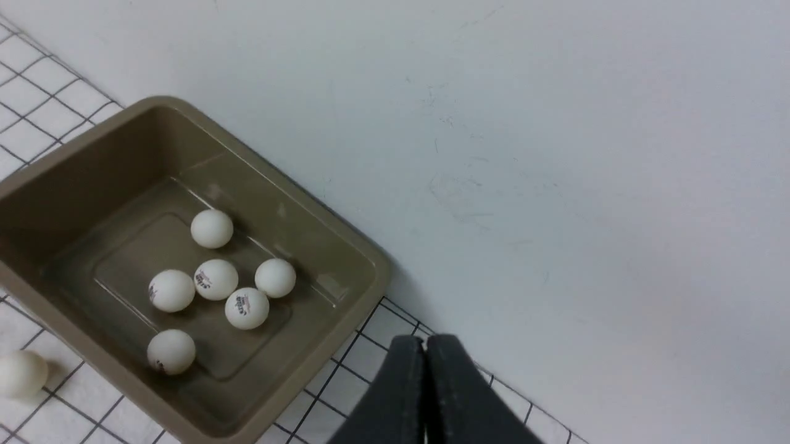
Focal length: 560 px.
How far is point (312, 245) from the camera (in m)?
0.57
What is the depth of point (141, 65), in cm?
54.6
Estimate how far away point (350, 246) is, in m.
0.52
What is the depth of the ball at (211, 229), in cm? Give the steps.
Actual span ≈ 3.9 cm
Edges: (191, 229), (232, 229)
Span in pixels = 232 - 191 = 41 px
Depth = focal length * actual span / span in pixels = 560 * 3.9 / 41 = 53.3 cm
